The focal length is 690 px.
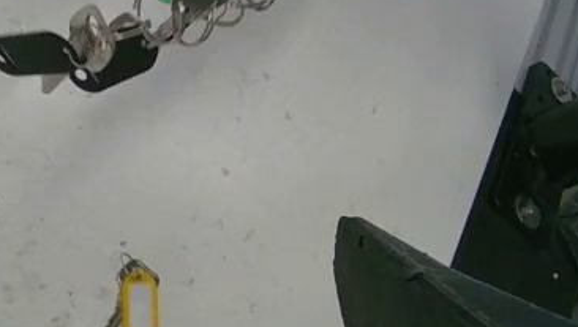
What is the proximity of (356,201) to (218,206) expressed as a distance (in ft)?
0.402

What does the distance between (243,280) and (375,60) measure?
24.3 cm

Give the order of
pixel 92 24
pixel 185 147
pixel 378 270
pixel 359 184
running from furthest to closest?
pixel 359 184, pixel 185 147, pixel 92 24, pixel 378 270

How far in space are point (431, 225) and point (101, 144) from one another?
281 mm

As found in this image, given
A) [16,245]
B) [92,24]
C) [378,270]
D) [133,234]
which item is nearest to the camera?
[378,270]

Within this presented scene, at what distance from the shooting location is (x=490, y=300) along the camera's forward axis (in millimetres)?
104

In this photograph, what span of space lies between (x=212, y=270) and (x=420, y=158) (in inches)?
9.10

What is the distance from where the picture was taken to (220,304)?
1.407 feet

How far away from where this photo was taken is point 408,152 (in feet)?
1.912

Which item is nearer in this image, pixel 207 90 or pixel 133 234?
pixel 133 234

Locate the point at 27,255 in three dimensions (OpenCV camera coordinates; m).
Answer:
(-0.145, 0.051, 0.363)

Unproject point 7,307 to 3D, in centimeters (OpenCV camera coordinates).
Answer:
(-15.1, 7.8, 34.7)

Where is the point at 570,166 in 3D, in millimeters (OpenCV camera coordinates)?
(239, 2, 651)

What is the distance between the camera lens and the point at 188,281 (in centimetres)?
42.0

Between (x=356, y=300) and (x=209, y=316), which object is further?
(x=209, y=316)

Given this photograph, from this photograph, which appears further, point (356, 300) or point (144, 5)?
point (144, 5)

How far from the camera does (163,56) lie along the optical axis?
46.4cm

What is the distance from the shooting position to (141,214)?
0.415 meters

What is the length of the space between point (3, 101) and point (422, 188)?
33.9cm

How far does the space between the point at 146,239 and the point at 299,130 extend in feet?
0.520

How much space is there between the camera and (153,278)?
1.316 feet

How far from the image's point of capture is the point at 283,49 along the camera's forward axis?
53.7 centimetres

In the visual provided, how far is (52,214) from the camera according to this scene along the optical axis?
379 millimetres
